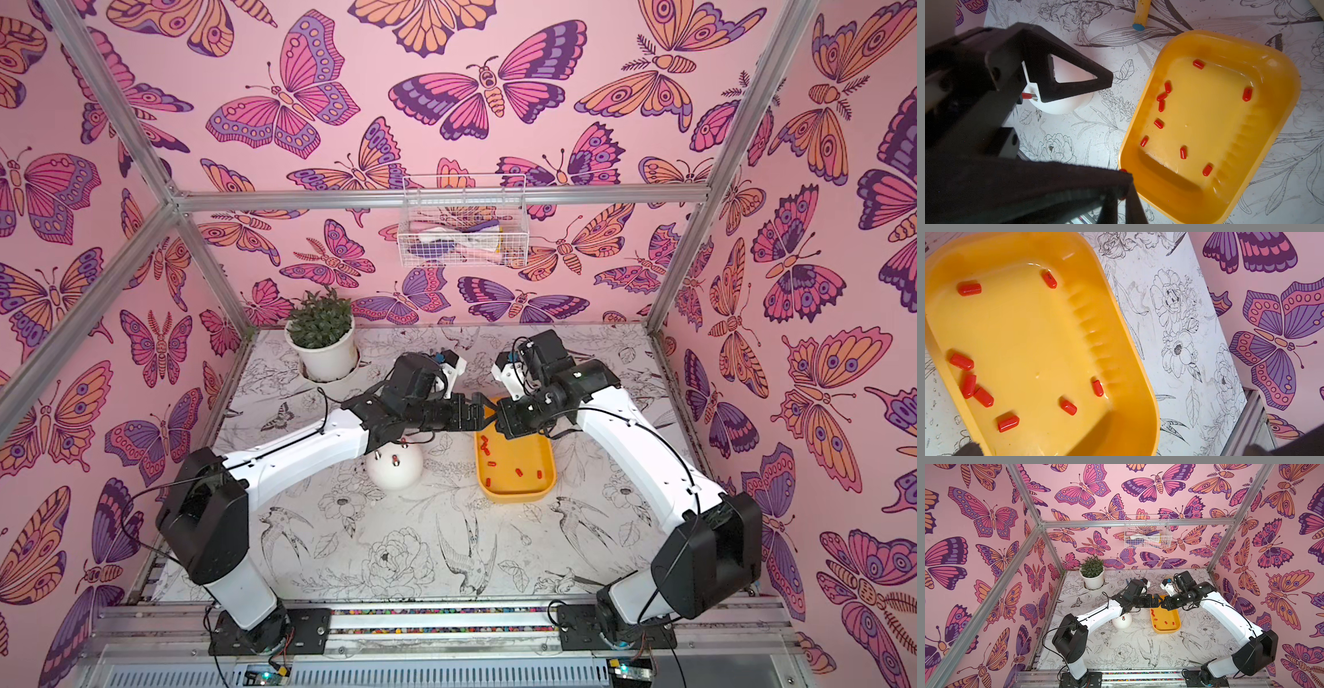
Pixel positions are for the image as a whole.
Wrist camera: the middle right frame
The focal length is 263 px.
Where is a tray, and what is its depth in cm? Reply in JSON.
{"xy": [1151, 405], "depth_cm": 29.1}
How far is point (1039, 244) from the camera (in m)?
0.264
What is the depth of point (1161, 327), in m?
0.431
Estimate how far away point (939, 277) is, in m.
0.205
